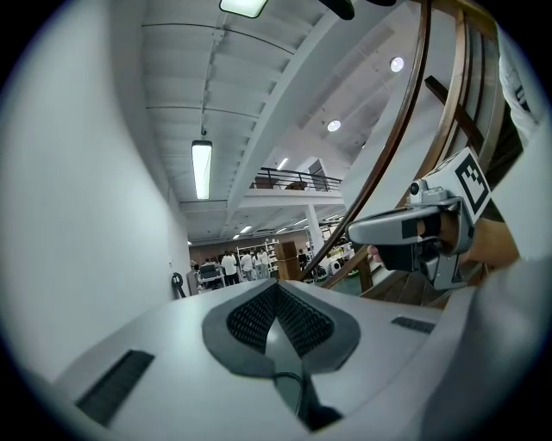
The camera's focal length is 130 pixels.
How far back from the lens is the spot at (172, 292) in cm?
~131 cm

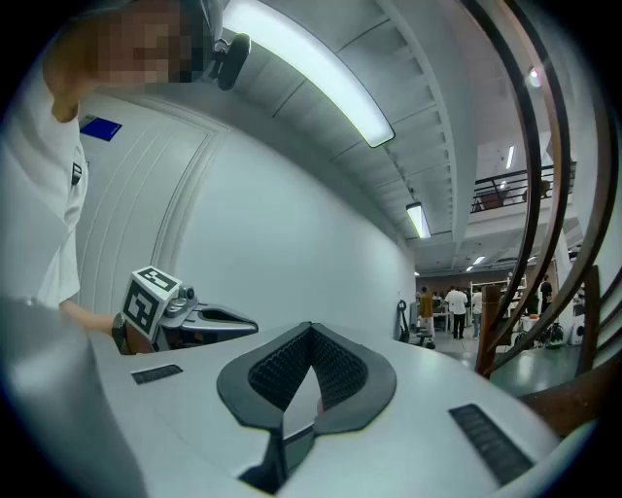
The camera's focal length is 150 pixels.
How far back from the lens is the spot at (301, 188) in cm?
~109 cm

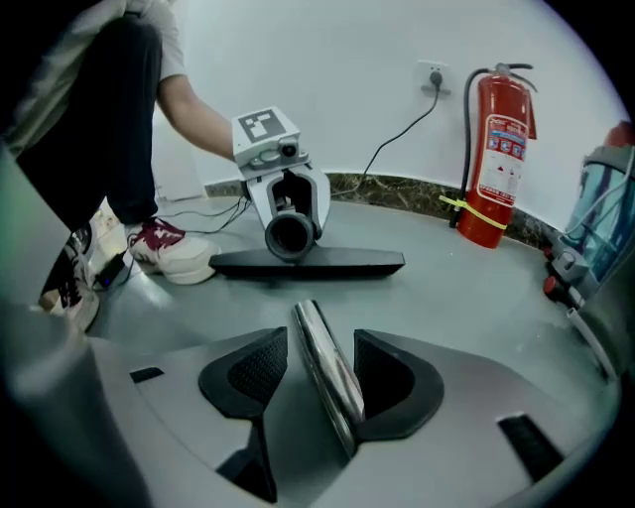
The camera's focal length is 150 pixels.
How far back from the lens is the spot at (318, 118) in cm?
~39 cm

